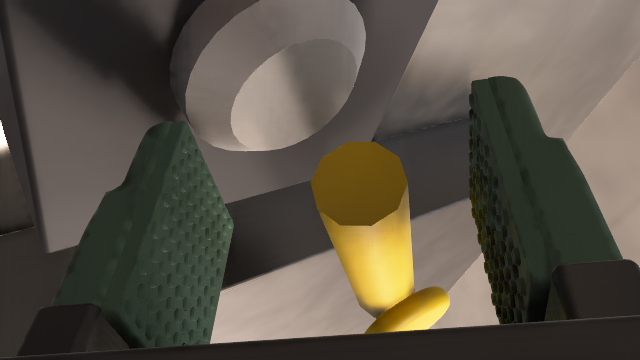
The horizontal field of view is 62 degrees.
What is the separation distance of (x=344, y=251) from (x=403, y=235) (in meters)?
0.015

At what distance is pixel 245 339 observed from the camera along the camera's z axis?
0.942ft

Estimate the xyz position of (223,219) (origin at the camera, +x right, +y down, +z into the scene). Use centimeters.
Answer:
(-2.6, 1.0, 14.1)

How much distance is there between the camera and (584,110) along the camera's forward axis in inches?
19.19

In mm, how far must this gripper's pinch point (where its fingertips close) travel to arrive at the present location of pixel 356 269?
32

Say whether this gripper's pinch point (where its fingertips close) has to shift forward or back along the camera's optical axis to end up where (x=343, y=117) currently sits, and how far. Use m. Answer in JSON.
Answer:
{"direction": "forward", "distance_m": 0.053}

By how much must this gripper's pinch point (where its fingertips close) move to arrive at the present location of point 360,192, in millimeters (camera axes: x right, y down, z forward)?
(5, 7, -13)

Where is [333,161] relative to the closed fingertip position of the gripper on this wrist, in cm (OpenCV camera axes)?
(-0.1, 0.0, -0.8)

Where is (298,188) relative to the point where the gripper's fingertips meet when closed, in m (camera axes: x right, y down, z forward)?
(-0.015, 0.009, 0.146)

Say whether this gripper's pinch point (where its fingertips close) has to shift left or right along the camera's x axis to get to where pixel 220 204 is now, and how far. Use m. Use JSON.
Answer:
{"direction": "left", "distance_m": 0.030}

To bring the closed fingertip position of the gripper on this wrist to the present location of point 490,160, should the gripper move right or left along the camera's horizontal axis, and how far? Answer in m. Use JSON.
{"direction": "right", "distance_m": 0.028}

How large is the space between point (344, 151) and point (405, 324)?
79mm

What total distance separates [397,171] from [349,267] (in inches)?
1.60

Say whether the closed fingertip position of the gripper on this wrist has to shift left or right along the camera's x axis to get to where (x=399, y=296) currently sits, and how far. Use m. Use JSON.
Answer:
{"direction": "right", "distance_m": 0.022}

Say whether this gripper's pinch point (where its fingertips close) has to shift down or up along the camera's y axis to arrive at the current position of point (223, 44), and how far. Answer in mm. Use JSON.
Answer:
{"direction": "up", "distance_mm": 25}

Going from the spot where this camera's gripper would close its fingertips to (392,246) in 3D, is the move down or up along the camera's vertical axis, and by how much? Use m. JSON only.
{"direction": "down", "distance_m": 0.021}

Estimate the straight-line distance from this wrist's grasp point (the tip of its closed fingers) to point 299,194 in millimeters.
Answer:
145

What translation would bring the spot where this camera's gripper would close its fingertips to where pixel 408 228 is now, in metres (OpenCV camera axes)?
(0.019, 0.017, 0.006)

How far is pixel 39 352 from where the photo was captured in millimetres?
81

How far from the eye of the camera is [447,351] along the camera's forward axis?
0.063m
